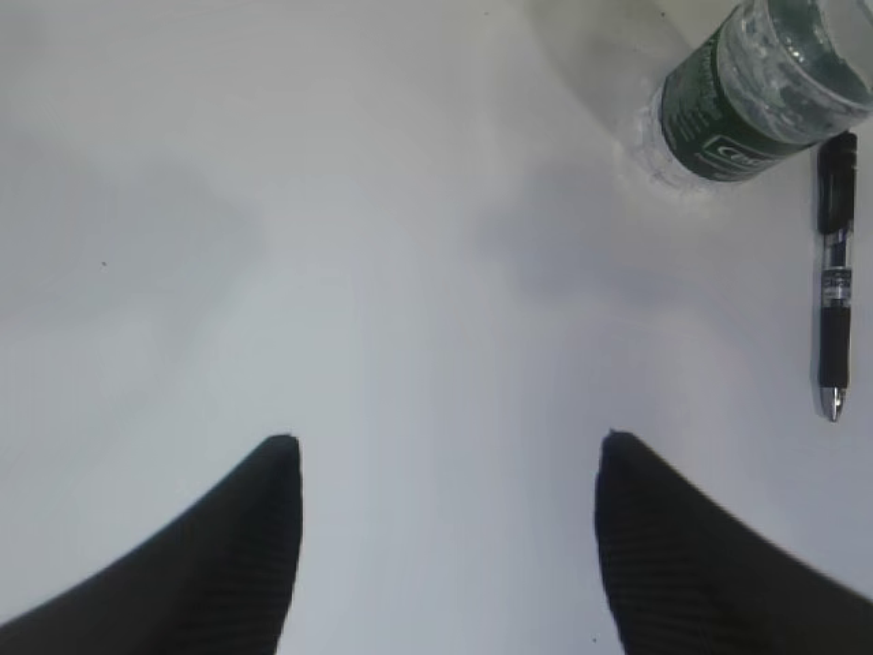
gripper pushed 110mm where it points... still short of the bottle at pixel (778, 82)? Yes.
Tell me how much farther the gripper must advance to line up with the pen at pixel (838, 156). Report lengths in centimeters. About 23.1cm.
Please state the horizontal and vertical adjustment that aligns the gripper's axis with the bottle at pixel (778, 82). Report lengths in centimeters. 11.1cm to the right, then 6.1cm up.
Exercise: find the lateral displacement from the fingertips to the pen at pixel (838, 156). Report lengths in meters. 0.190m to the right.
